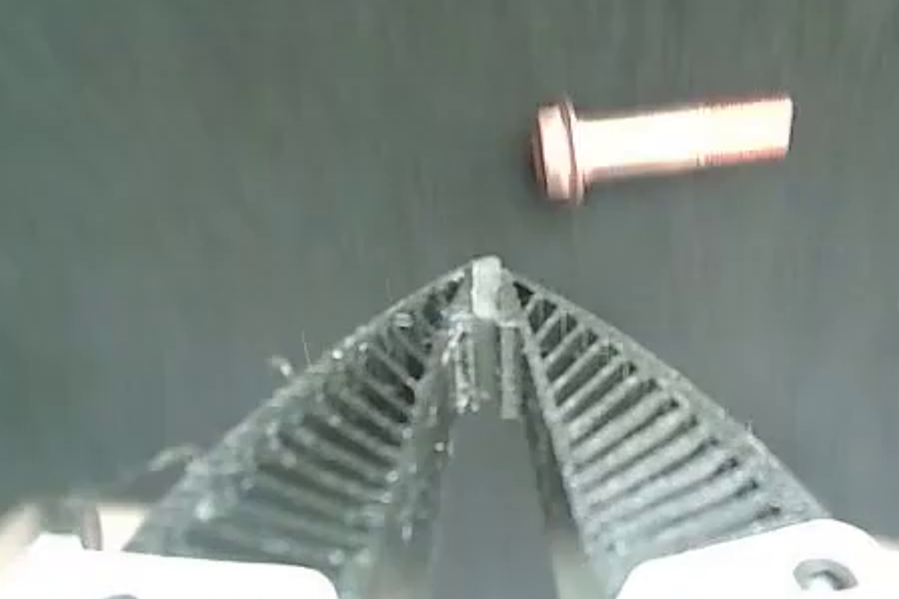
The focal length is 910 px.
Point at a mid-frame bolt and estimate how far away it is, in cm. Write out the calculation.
Position in the image: (663, 143)
Edges: (533, 154), (789, 143)
Span in pixels = √((789 − 533)² + (154 − 143)²) = 256 px
True span ≈ 6.9 cm
Distance = focal length × true span / span in pixels = 910 × 6.9 / 256 = 24.5 cm
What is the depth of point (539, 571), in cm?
26.9
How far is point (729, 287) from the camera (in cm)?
25.3
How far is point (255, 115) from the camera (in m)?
0.212
